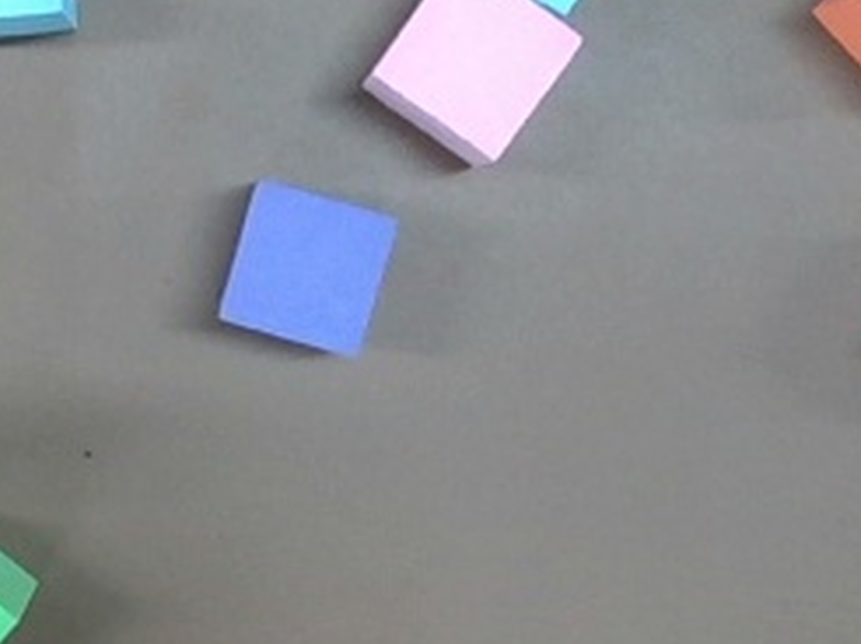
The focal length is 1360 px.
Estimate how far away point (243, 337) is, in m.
0.620
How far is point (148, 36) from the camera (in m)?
0.597
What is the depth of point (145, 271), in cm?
61.5
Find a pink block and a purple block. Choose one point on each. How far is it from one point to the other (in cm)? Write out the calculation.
Pink block: pixel (477, 54), depth ≈ 54.2 cm
Purple block: pixel (313, 253), depth ≈ 55.4 cm
Difference in the image plane ≈ 10.2 cm
Depth difference = 55.4 - 54.2 = 1.2 cm
Total distance = √(difference in the image plane² + depth difference²) = √(10.2² + 1.2²) = 10.3 cm
